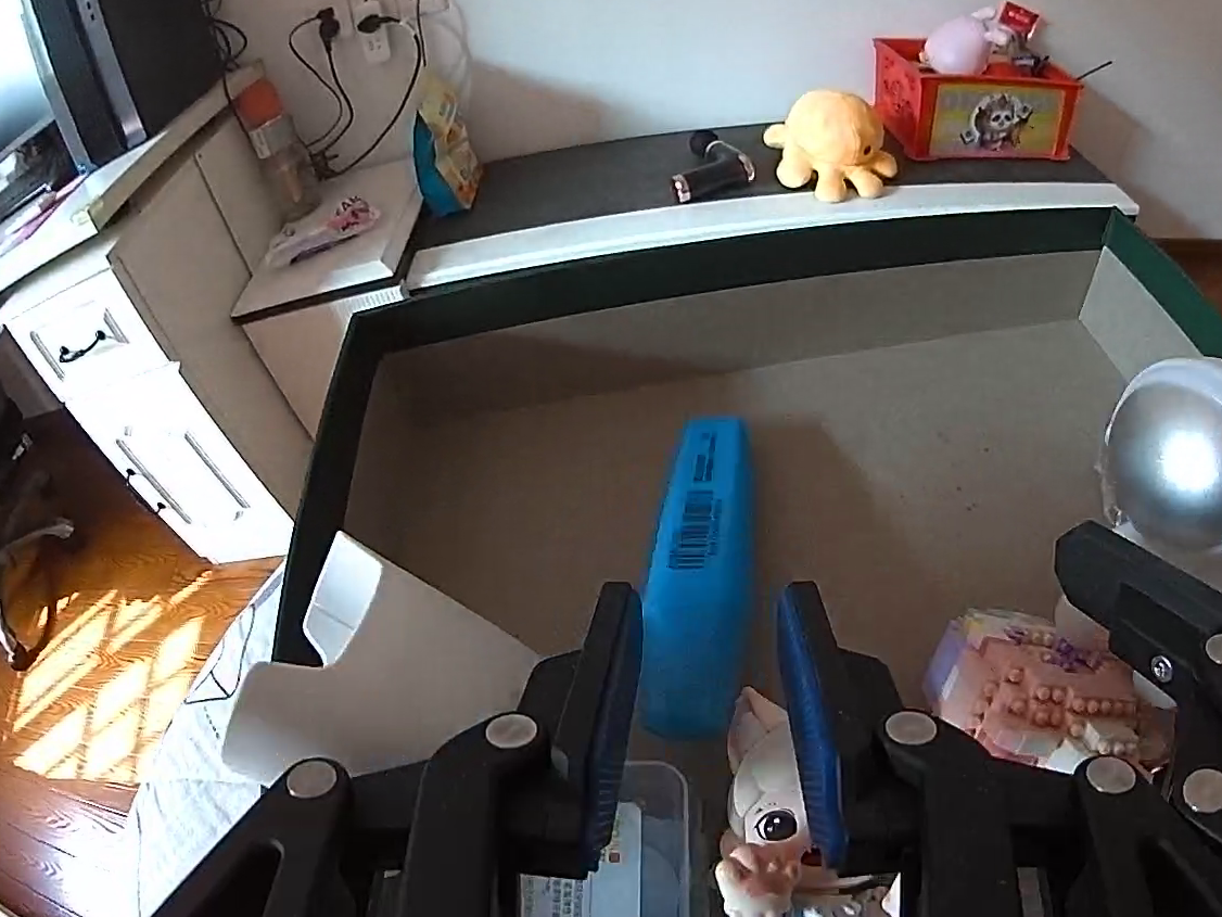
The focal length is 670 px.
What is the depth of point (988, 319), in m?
0.231
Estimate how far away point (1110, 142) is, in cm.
118.2
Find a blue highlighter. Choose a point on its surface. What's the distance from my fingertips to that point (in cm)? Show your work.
Where the fingertips would meet: at (701, 605), depth ≈ 13.1 cm
Blue highlighter: at (696, 606), depth ≈ 15.1 cm
Ahead = object depth − fingertip depth = 15.1 − 13.1 = 2.0 cm
Right of the fingertips ≈ -0.1 cm
Down from the fingertips ≈ 0.6 cm
Distance = √(ahead² + right² + down²) = √(2.0² + (-0.1)² + 0.6²) = 2.1 cm
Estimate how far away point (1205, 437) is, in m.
0.097
